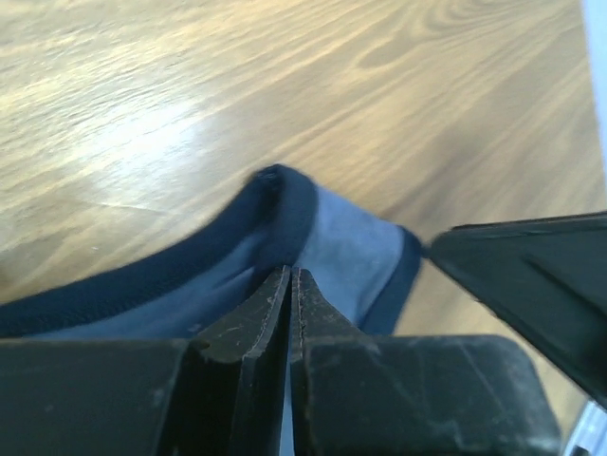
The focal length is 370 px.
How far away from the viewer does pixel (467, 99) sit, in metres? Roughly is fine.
About 0.23 m.
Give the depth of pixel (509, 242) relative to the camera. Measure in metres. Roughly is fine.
About 0.14 m.
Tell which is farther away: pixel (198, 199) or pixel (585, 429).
Pixel (585, 429).
